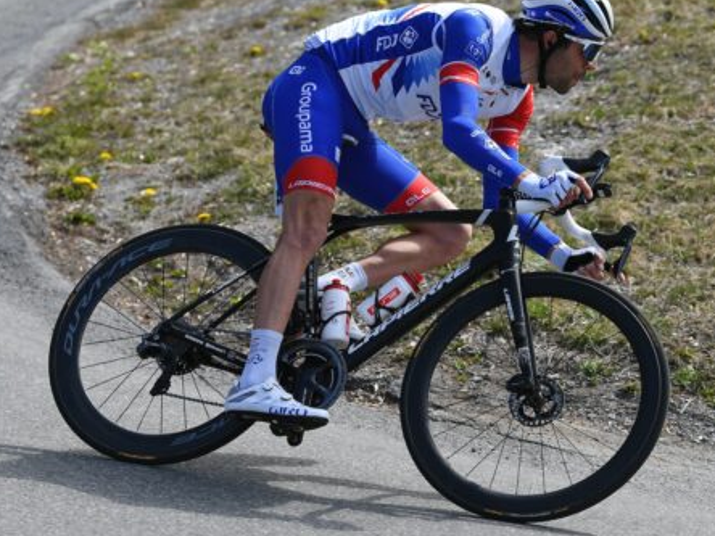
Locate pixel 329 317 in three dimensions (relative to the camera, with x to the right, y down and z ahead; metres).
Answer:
(-0.11, 0.20, 11.51)

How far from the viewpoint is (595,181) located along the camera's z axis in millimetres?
11264

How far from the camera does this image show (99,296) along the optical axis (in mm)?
11921

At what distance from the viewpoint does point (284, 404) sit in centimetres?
1099

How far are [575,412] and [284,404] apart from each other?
87.5 inches

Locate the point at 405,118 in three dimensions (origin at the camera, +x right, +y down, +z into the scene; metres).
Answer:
(0.19, -0.61, 11.80)

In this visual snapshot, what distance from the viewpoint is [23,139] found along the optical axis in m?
21.1

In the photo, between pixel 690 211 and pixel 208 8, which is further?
pixel 208 8

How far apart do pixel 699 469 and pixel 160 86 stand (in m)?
11.1

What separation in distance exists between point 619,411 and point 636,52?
895 centimetres

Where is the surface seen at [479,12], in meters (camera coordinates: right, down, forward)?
(0.48, -1.00, 11.33)

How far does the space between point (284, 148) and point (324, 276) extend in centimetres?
62

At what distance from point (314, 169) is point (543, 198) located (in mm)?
1073

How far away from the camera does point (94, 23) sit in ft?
87.9

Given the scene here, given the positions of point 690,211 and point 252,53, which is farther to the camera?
point 252,53

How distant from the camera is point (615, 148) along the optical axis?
726 inches

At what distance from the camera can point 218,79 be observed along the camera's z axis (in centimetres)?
2277

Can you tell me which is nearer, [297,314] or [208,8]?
[297,314]

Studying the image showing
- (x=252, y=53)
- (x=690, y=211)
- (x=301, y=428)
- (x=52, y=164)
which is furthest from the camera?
(x=252, y=53)

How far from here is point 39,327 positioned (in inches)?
602

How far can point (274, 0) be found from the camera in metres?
26.9

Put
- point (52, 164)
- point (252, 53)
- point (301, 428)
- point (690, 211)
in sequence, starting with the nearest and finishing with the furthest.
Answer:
point (301, 428)
point (690, 211)
point (52, 164)
point (252, 53)

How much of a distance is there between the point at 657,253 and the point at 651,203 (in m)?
1.12
